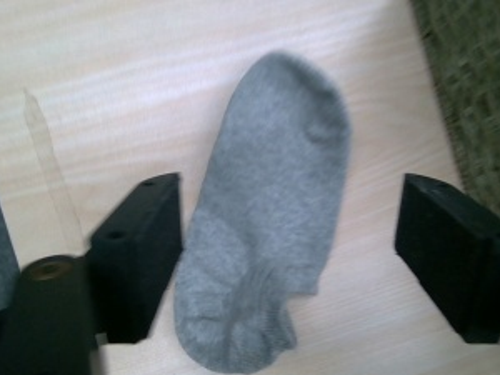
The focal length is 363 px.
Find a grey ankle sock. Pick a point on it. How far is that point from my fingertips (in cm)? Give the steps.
Where the fingertips would meet: at (299, 206), depth ≈ 11.2 cm
Grey ankle sock: at (264, 207), depth ≈ 19.3 cm
Ahead = object depth - fingertip depth = 19.3 - 11.2 = 8.1 cm
Right of the fingertips ≈ -1.1 cm
Down from the fingertips ≈ 0.2 cm
Straight-line distance = √(ahead² + right² + down²) = √(8.1² + (-1.1)² + 0.2²) = 8.2 cm
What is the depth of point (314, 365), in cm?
19.7
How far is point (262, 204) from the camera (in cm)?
19.2
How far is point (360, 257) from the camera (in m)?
0.20
